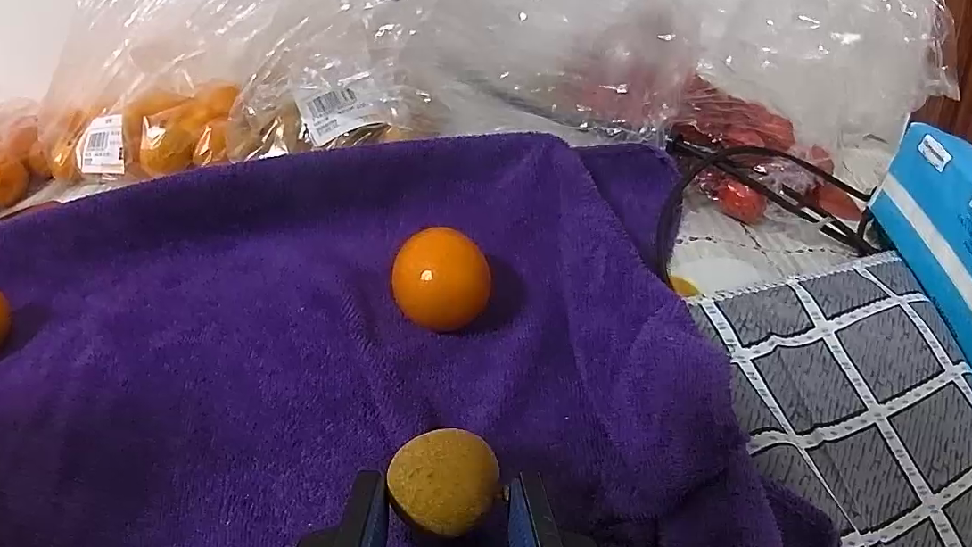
width check, the small orange at (440, 270) vs 1.4 centimetres: is it wider Yes.
Measure the width of the small yellow fruit at (445, 472) from the image. Write numbers in words. Two centimetres.
depth from camera for the purple towel
Write numbers in words. Eighteen centimetres.
Estimate the distance from the camera to the small yellow fruit at (445, 472). Write numbers in words. Eleven centimetres.
Camera-to-small orange at (440, 270) range? Write numbers in words. Seventeen centimetres.
